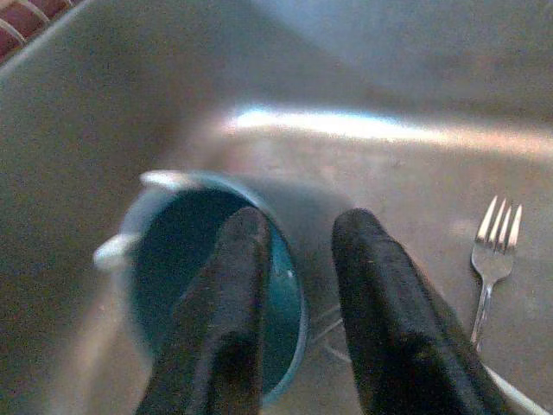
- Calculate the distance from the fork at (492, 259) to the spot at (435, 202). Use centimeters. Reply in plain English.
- The segment joining the fork at (492, 259) and the spot at (435, 202) has a length of 5.1 cm.
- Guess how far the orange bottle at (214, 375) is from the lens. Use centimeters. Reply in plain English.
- No orange bottle in view, so I can't say.
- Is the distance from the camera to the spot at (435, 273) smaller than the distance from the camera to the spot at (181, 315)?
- no
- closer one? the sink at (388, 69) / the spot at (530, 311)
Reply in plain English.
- Looking at the sink at (388, 69) and the spot at (530, 311), the camera sits closer to the spot at (530, 311).
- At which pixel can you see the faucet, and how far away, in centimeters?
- The camera can't see the faucet from here.
